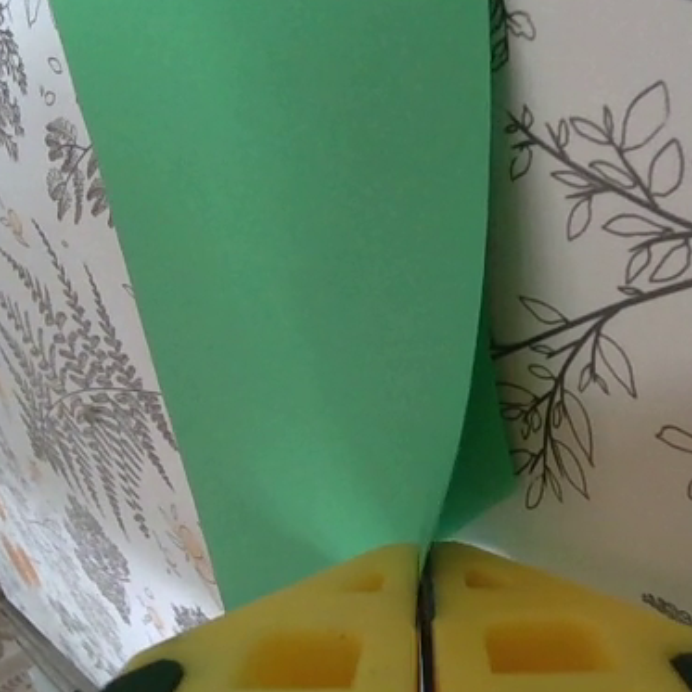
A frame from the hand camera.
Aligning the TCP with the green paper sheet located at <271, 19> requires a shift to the left.
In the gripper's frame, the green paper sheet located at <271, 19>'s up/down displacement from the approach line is 7 cm up.
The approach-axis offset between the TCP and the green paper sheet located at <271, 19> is 3 cm.
